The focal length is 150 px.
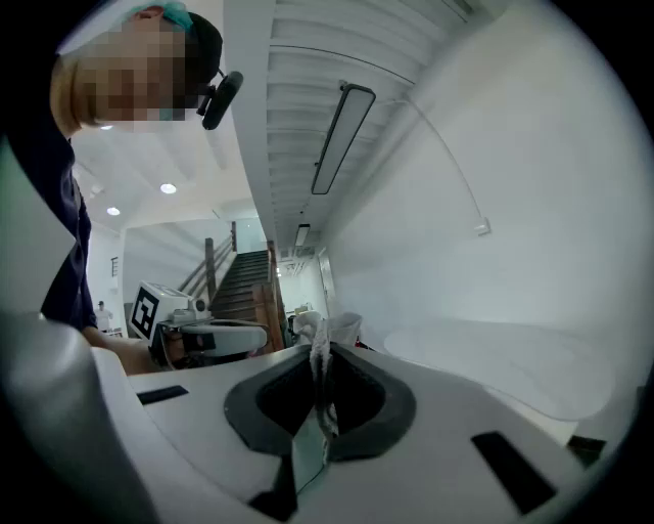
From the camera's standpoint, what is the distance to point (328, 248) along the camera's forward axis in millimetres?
3270

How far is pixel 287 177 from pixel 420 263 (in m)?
1.711

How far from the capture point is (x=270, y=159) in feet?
4.469

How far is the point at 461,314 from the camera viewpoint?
0.831 m

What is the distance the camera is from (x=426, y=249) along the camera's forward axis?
107.8 centimetres

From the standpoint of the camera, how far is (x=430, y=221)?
100.0cm

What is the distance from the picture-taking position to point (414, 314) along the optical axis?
1269 mm

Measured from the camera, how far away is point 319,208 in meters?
2.576

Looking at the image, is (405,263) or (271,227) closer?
(405,263)

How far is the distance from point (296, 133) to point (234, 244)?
3.951 meters

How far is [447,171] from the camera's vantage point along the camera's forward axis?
78.2 centimetres

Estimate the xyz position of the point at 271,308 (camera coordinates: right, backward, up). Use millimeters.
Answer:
(-429, -1097, -340)

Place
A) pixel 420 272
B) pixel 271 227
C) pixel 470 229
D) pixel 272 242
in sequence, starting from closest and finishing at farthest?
1. pixel 470 229
2. pixel 420 272
3. pixel 271 227
4. pixel 272 242

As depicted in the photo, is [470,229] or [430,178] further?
[430,178]

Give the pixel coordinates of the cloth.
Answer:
(322, 339)

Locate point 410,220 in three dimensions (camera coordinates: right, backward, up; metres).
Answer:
(0.683, -1.185, 0.356)

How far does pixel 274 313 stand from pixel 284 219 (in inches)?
80.00

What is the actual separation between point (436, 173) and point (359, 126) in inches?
24.66
